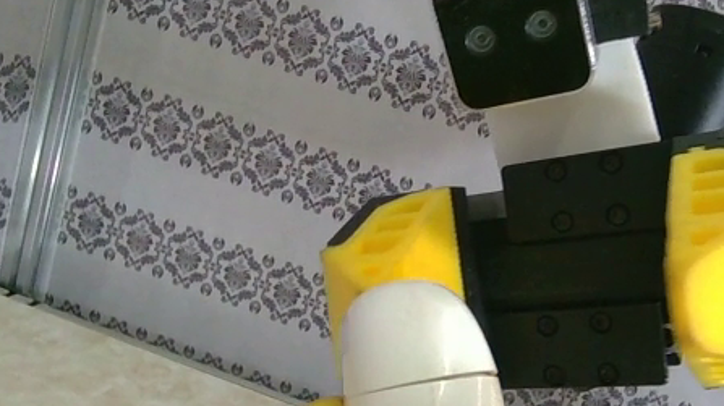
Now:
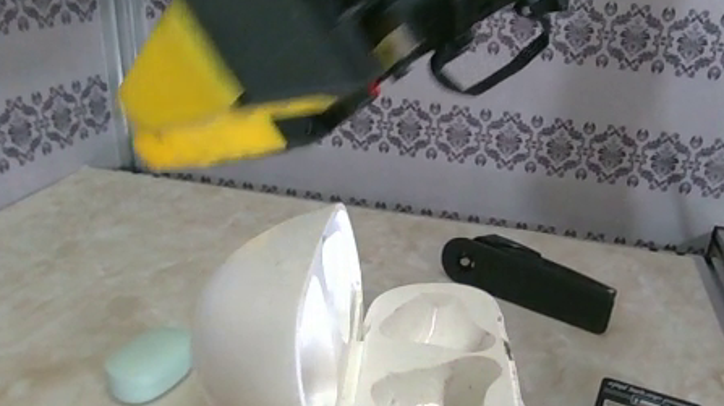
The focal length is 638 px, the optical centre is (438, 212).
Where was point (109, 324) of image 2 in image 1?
out of view
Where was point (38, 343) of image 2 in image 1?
out of view
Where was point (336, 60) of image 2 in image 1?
moved
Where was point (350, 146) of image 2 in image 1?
[269, 314]
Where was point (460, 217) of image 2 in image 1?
out of view
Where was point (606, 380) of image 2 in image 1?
out of view
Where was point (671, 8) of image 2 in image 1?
hidden
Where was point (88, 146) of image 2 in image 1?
out of view
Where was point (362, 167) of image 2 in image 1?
[276, 339]
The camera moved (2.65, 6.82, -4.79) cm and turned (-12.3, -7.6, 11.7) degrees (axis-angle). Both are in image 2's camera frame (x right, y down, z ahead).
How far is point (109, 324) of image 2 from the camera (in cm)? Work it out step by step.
Match in image 1: out of view, so can't triangulate
Estimated depth ≈ 48.6 cm
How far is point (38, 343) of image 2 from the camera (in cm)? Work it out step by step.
Match in image 1: out of view, so can't triangulate
Estimated depth ≈ 45.6 cm
